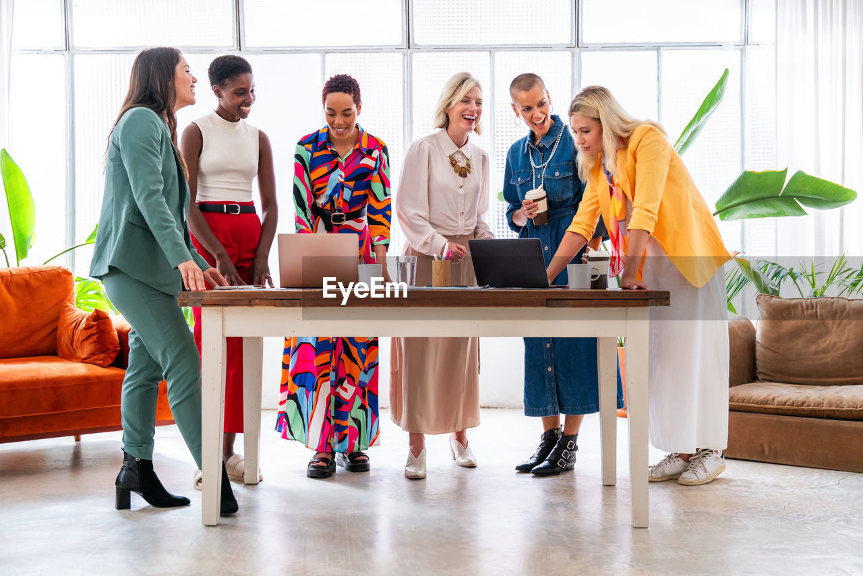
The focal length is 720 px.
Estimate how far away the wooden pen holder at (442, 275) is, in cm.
246.9
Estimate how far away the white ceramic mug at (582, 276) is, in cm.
227.7
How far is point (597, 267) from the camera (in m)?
2.309
